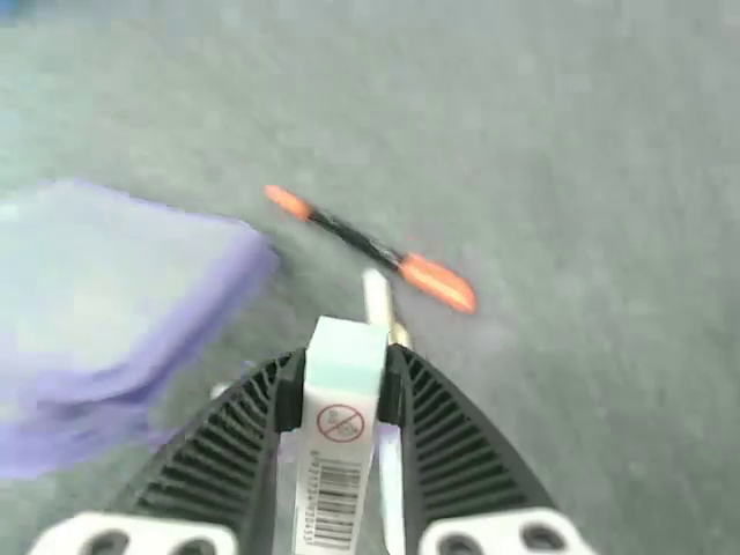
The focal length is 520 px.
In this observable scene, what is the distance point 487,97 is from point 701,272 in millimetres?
171

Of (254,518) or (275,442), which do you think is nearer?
(254,518)

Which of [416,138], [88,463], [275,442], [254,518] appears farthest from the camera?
[416,138]

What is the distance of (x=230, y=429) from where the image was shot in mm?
99

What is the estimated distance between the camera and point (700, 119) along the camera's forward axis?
0.329m

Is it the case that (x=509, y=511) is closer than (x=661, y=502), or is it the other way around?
(x=509, y=511)

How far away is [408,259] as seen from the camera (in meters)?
0.303

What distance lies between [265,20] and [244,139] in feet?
0.376

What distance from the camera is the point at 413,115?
13.97 inches

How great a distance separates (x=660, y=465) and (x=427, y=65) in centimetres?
28.8

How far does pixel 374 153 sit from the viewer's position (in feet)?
1.132

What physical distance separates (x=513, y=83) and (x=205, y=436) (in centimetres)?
33.0

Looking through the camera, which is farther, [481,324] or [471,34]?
[471,34]

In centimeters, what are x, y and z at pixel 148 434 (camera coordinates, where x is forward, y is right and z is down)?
(28.1, -12.5, 8.4)

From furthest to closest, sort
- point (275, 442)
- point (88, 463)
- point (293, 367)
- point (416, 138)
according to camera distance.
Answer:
point (416, 138), point (88, 463), point (293, 367), point (275, 442)

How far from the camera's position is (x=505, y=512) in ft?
0.265

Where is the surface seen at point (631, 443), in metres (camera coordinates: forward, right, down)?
(0.255, 0.122, 0.080)

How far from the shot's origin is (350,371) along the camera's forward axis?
0.397ft

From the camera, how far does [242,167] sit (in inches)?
13.84

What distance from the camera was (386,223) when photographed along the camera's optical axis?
0.322 m

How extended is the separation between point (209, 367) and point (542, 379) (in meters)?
0.182

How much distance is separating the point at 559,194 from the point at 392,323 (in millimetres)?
130

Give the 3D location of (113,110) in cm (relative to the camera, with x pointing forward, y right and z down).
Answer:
(38.4, -19.6, -12.3)
